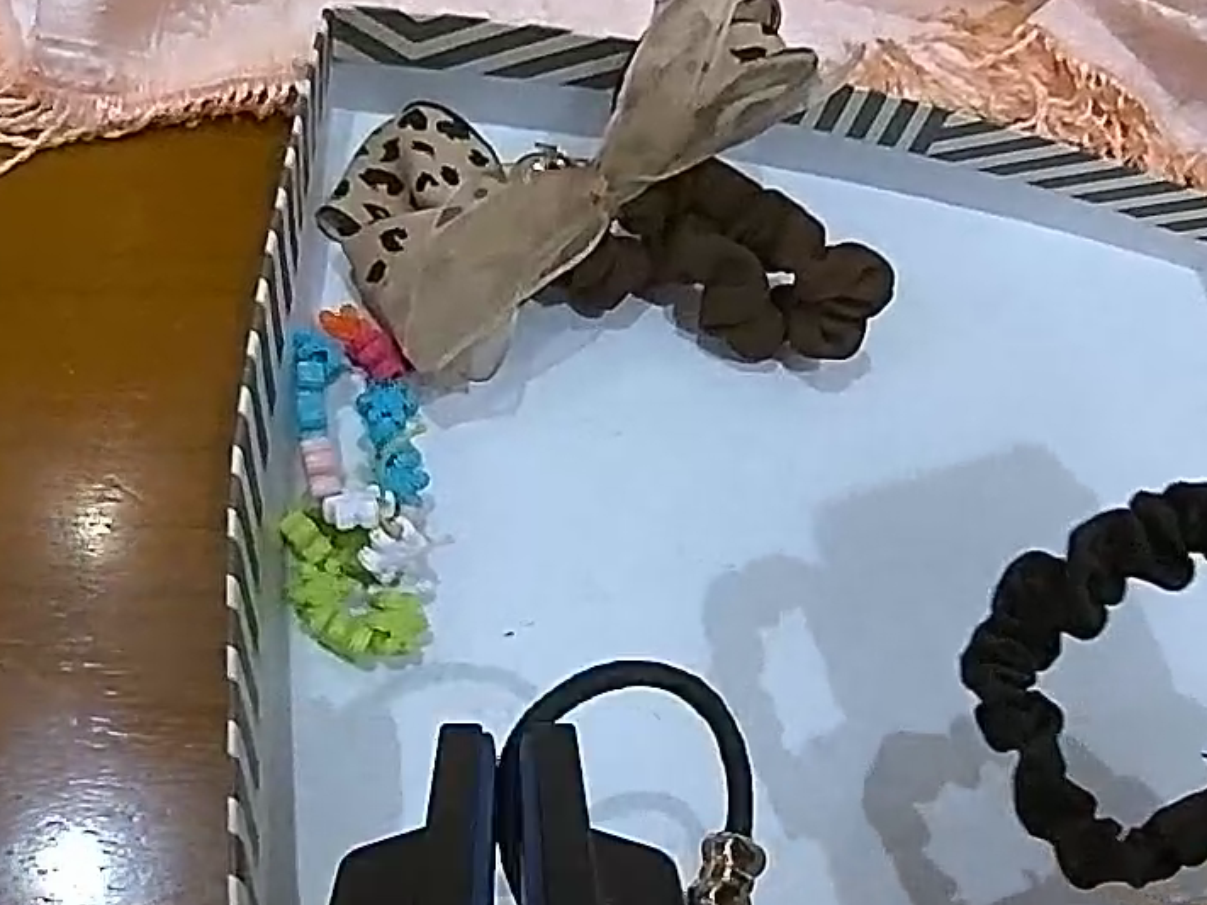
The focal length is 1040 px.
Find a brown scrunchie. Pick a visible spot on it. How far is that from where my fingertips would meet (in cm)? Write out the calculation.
Where the fingertips would meet: at (511, 759), depth: about 13.1 cm
Brown scrunchie: at (713, 240), depth: about 23.8 cm
Forward = object depth - fingertip depth = 23.8 - 13.1 = 10.7 cm
Right of the fingertips: about 4.8 cm
Down from the fingertips: about -9.3 cm
Straight-line distance = sqrt(forward^2 + right^2 + down^2) = sqrt(10.7^2 + 4.8^2 + (-9.3)^2) = 15.0 cm
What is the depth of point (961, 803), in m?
0.217
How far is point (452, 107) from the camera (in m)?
0.274
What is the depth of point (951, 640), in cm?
23.5
